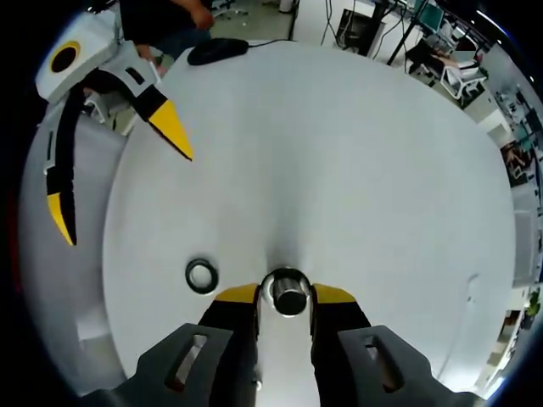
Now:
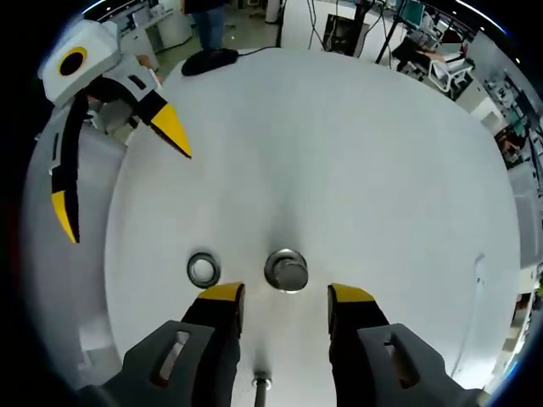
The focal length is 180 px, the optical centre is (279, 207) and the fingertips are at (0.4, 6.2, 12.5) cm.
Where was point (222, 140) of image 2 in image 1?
[227, 140]
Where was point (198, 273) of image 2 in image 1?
[196, 279]
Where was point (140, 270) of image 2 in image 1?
[137, 272]
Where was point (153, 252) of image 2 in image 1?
[150, 255]
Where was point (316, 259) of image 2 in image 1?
[313, 269]
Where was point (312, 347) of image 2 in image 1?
[300, 350]
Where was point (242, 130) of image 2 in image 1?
[248, 130]
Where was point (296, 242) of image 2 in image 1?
[296, 251]
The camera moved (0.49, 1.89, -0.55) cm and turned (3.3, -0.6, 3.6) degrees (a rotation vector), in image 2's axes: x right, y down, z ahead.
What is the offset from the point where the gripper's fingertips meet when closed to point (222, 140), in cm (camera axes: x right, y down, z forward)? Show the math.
Same point in image 1: (227, 140)
Lens distortion: too large to triangulate
Depth by eye ≈ 19.9 cm
Right of the camera ≈ -6.8 cm
Down from the camera ≈ -8.1 cm
From the fingertips = (right, down, depth) - fingertips = (-6.8, -8.1, 19.9) - (0.4, 6.2, 12.5) = (-7.2, -14.3, 7.4) cm
Would the fingertips close on that exact spot? no
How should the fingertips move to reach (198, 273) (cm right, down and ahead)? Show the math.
Same point in image 1: (196, 279)
Lens distortion: too large to triangulate
Depth by eye ≈ 15.6 cm
Right of the camera ≈ -8.0 cm
Down from the camera ≈ 6.6 cm
From the fingertips = (right, down, depth) - fingertips = (-8.0, 6.6, 15.6) - (0.4, 6.2, 12.5) = (-8.4, 0.4, 3.1) cm
Would the fingertips close on that exact spot? no
